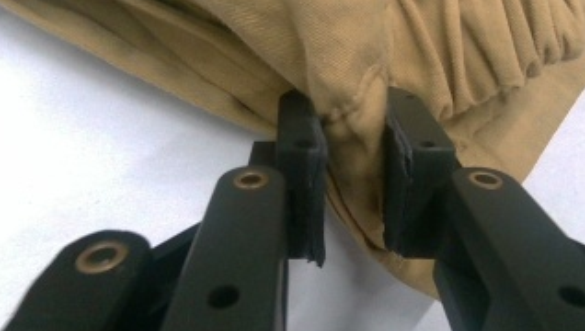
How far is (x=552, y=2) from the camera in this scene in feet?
0.294

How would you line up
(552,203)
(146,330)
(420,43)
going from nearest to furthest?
(146,330)
(420,43)
(552,203)

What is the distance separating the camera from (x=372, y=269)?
4.07 inches

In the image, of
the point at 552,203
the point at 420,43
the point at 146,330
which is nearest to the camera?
the point at 146,330

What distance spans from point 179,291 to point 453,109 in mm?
73

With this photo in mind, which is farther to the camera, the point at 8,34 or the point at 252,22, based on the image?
the point at 8,34

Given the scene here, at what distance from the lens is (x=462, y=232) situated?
0.064 m

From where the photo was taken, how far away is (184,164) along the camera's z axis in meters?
0.102

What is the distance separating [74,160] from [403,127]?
78 mm

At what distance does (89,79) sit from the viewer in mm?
104

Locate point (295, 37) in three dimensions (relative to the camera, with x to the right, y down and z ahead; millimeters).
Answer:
(1, -24, 73)

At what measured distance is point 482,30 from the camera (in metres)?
0.084

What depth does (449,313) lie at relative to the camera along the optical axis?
0.072 m

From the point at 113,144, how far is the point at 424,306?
0.089 m

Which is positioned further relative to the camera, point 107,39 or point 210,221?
point 107,39

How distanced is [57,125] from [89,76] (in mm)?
15

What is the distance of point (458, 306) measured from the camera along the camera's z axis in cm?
6.8

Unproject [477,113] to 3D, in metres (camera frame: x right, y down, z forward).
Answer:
(0.047, -0.013, 0.098)

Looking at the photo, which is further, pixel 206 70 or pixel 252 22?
pixel 206 70

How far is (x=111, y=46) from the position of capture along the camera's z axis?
0.094 meters

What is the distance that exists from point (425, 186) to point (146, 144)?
0.069 m

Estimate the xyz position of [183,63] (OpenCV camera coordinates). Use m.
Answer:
(-0.026, -0.024, 0.095)

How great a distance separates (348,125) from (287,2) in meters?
0.025
